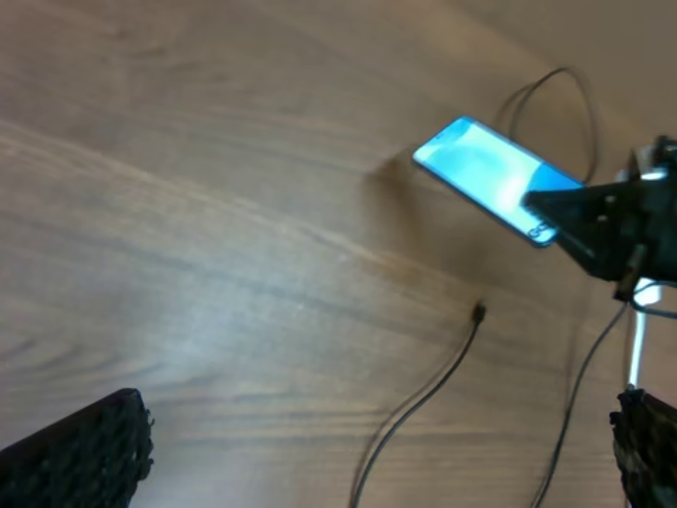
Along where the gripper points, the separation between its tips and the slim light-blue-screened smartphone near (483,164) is 33.4 cm.
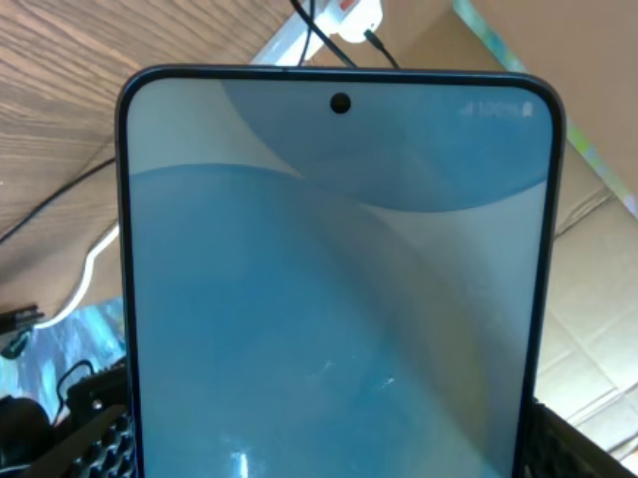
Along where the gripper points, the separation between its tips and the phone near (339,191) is 0.6 cm.
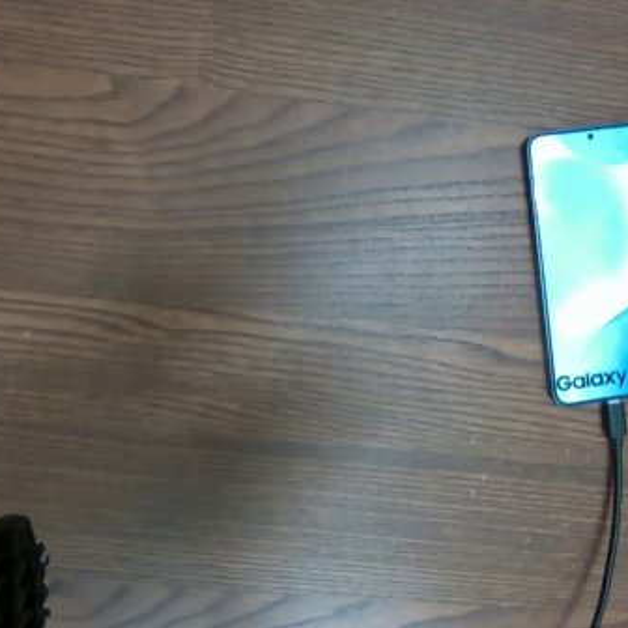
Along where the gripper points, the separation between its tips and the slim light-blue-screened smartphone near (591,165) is 28.1 cm.
